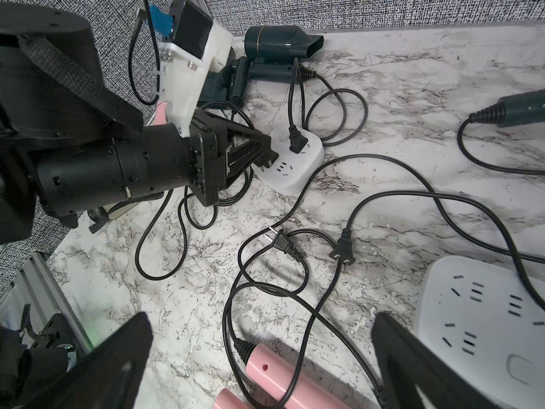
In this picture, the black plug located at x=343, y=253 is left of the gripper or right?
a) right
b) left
a

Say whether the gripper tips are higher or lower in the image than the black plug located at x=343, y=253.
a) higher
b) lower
b

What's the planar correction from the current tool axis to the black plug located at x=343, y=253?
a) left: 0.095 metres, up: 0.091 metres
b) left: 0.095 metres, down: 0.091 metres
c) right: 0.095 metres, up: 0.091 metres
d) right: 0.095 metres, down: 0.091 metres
d

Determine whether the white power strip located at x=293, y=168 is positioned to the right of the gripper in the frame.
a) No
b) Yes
b

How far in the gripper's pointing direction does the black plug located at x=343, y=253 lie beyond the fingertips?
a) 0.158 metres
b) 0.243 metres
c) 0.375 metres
a

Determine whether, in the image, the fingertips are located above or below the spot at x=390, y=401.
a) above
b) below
a

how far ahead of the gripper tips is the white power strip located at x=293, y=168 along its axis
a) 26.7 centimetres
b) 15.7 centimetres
a

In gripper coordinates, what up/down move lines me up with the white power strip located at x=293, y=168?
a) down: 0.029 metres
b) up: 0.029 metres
a

